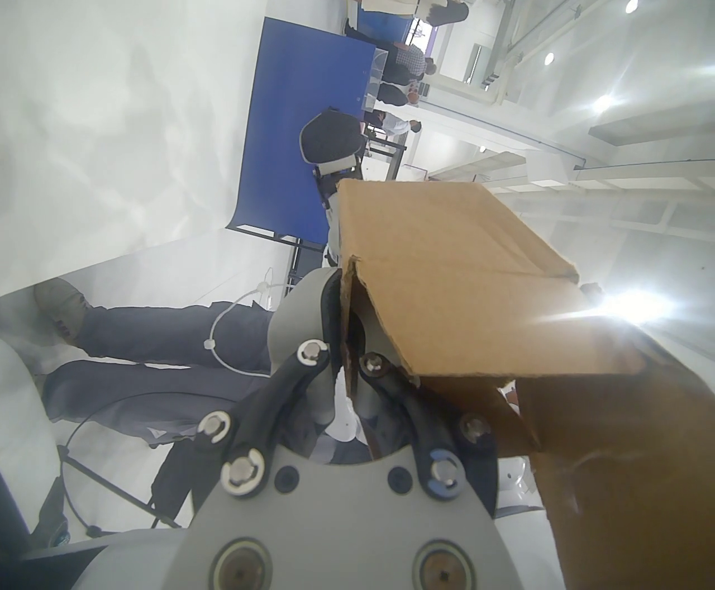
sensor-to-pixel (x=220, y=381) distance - 0.695 m.
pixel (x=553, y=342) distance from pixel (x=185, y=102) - 0.406 m.
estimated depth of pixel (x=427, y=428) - 0.069 m.
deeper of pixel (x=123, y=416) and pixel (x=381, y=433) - Pixel (x=123, y=416).
